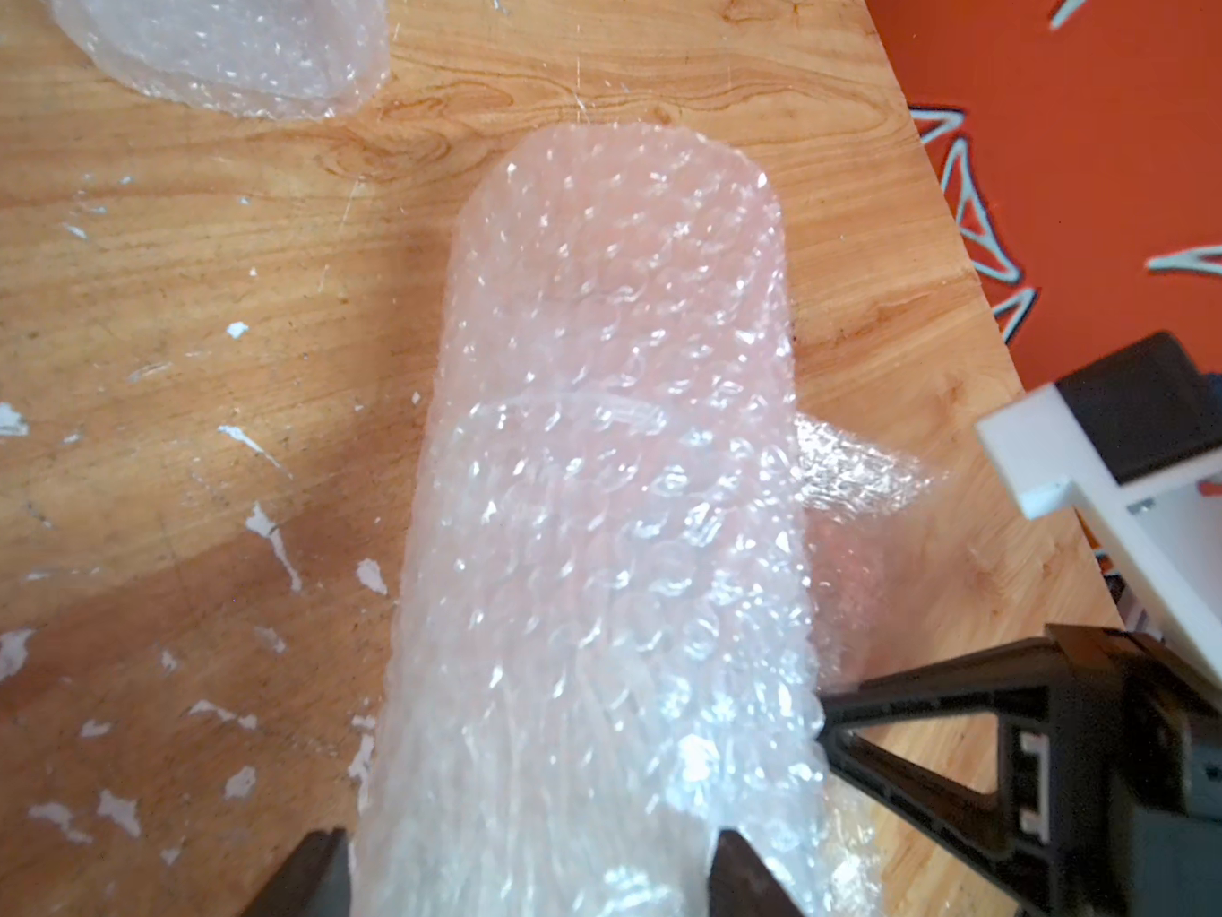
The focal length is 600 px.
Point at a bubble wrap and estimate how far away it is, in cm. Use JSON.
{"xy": [246, 57], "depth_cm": 16.3}
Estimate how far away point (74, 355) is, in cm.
12.9
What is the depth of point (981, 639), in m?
0.310
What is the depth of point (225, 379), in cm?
14.4
